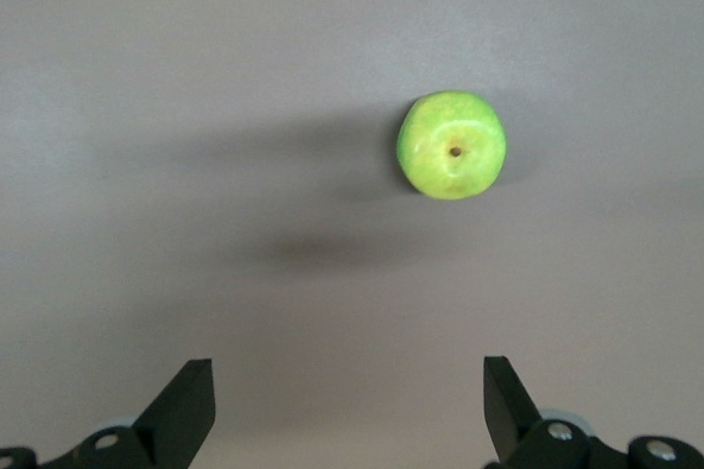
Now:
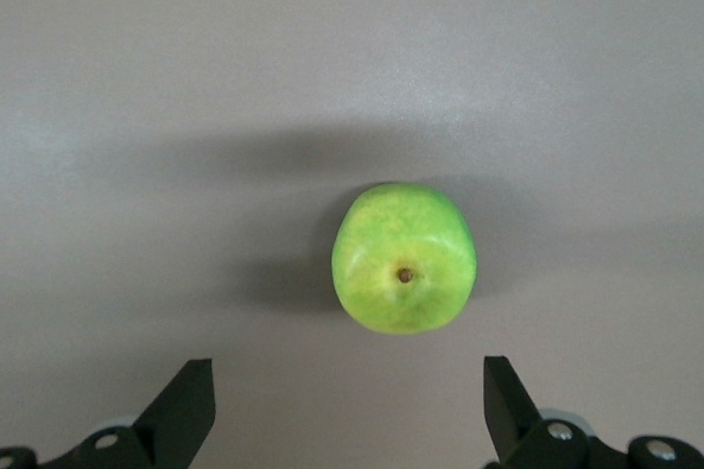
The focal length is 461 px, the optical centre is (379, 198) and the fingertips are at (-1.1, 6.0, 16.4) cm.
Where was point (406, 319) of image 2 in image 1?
[456, 184]
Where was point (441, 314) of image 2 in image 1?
[482, 179]
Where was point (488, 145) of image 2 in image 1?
[511, 64]
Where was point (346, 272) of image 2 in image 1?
[413, 149]
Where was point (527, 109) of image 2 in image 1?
[541, 35]
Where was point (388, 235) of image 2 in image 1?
[445, 120]
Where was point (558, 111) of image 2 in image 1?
[566, 36]
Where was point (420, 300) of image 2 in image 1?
[467, 169]
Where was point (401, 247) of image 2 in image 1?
[453, 129]
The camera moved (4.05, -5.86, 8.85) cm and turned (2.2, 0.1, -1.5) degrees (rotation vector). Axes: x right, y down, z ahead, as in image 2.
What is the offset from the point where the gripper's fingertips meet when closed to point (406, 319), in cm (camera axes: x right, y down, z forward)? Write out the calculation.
Match in image 1: (456, 184)
Lens distortion: small
With the camera's turn undone = (456, 184) rotated by (-2.2, -0.1, 1.5) degrees = (455, 204)
Disparity in y = 204 - 319 = -115 px
Pixels from centre = 204 - 198 = 6 px
Depth = (focal length * move down - pixels from centre * move ahead) / disparity = (461 * (-5.86) - 6 * 8.85) / (-115) = (-2701.46 - 53.1) / (-115) = -2754.56 / (-115) = 24.0 cm
Right of the camera = (x - centre x) * depth / focal length = (406 - 379) * 24.0 / 461 = 1.4 cm
Down from the camera = (y - centre y) * depth / focal length = (319 - 198) * 24.0 / 461 = 6.3 cm
Offset = (right, down, depth) - fingertips = (1.4, 6.3, 24.0) - (-1.1, 6.0, 16.4) = (2.5, 0.3, 7.6) cm
If I closed now, would that point be between the fingertips? no
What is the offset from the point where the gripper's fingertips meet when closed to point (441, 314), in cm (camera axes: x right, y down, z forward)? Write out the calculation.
Match in image 1: (482, 179)
Lens distortion: small
With the camera's turn undone = (482, 179) rotated by (-2.2, -0.1, 1.5) degrees = (481, 199)
Disparity in y = 199 - 314 = -115 px
Pixels from centre = 199 - 198 = 1 px
Depth = (focal length * move down - pixels from centre * move ahead) / disparity = (461 * (-5.86) - 1 * 8.85) / (-115) = (-2701.46 - 8.85) / (-115) = -2710.31 / (-115) = 23.6 cm
Right of the camera = (x - centre x) * depth / focal length = (441 - 379) * 23.6 / 461 = 3.2 cm
Down from the camera = (y - centre y) * depth / focal length = (314 - 198) * 23.6 / 461 = 5.9 cm
Offset = (right, down, depth) - fingertips = (3.2, 5.9, 23.6) - (-1.1, 6.0, 16.4) = (4.3, -0.1, 7.2) cm
If I closed now, would that point be between the fingertips? no
